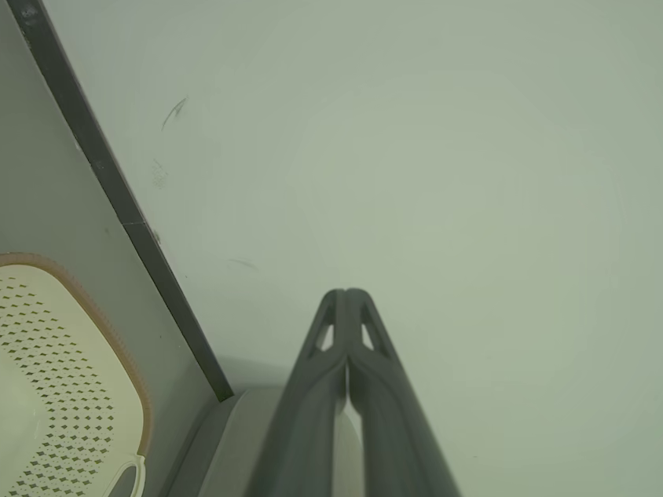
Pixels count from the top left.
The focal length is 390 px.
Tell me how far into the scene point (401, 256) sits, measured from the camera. 59.5 centimetres or so.
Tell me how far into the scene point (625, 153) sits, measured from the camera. 43.2 centimetres or so.
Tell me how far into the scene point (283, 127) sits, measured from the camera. 50.8 centimetres or so.
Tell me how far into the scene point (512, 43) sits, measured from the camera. 40.1 centimetres or so.
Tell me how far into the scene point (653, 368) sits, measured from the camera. 60.6 centimetres or so.
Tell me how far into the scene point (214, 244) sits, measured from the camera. 65.0 centimetres or so.
